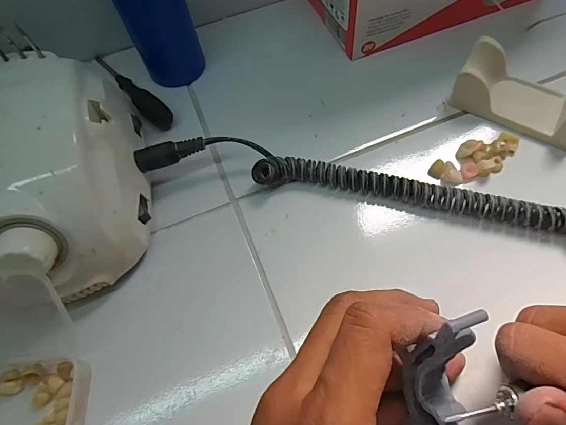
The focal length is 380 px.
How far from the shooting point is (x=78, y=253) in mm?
219

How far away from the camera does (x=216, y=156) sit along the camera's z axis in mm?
291

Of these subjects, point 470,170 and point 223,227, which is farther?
point 223,227

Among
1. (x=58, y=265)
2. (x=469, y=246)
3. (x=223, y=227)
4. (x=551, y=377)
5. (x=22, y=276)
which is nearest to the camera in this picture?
(x=551, y=377)

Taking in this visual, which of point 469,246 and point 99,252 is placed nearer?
point 99,252

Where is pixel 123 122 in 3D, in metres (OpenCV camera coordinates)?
(-0.108, -0.061, 0.259)

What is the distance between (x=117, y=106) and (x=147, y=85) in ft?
0.246

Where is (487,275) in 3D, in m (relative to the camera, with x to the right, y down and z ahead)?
(0.128, 0.039, 0.238)

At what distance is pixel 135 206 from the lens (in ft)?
0.799

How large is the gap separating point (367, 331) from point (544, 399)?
0.243ft

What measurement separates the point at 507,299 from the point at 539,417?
3.66 inches

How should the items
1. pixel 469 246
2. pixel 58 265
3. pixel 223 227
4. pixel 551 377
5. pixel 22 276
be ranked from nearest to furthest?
1. pixel 551 377
2. pixel 22 276
3. pixel 58 265
4. pixel 469 246
5. pixel 223 227

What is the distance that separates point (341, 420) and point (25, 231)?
18.0 cm

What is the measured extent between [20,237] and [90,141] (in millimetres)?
62

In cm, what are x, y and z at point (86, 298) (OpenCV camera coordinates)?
(-12.1, 5.2, 24.3)

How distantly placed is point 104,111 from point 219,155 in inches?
3.33

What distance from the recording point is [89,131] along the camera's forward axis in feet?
0.737

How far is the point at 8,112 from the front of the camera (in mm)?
214

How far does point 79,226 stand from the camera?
8.37 inches

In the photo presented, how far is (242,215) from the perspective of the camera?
0.883 feet

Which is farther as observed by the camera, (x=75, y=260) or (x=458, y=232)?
(x=458, y=232)

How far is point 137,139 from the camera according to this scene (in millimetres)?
275

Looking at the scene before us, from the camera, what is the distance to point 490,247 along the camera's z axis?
0.244 metres
